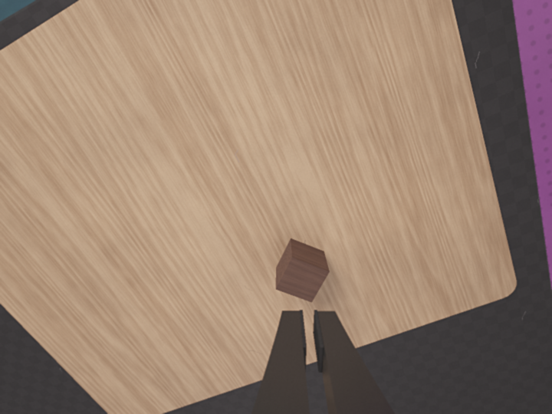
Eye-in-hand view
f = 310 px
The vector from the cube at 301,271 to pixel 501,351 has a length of 7 inches.
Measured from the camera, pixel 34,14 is 6 inches away.
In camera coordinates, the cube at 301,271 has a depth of 7 inches.
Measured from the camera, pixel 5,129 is 7 inches away.
